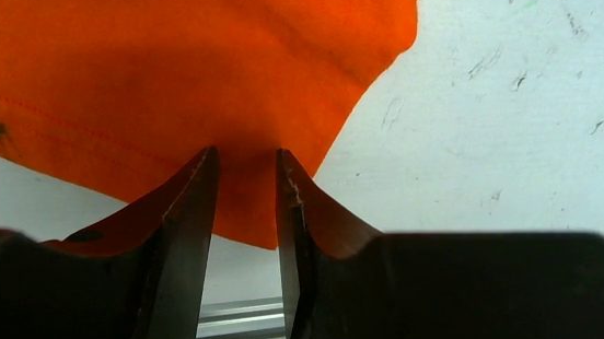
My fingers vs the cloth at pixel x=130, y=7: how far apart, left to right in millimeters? 32 left
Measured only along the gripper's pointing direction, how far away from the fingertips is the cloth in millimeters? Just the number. 18
